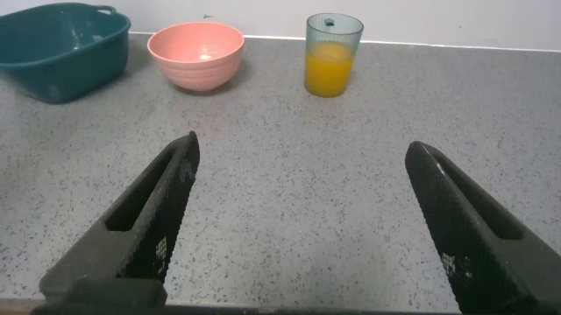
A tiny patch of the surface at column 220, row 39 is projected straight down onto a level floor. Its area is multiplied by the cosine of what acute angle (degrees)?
71°

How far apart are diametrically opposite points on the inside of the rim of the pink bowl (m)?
0.142 metres

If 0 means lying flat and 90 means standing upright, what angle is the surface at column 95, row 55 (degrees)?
74°

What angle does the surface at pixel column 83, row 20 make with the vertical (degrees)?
23°

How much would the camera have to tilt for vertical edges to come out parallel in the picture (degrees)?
45°

